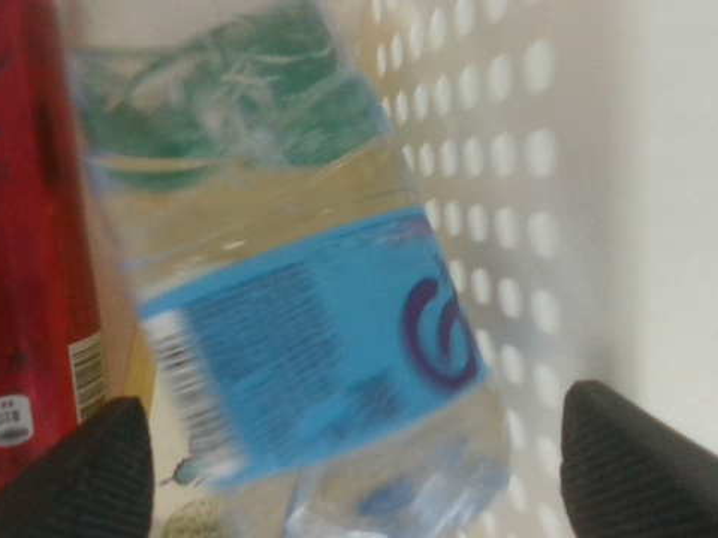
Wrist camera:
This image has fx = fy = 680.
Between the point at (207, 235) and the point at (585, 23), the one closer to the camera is the point at (207, 235).
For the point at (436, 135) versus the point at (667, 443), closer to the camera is the point at (667, 443).
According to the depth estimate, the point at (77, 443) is 0.097 m from the camera.
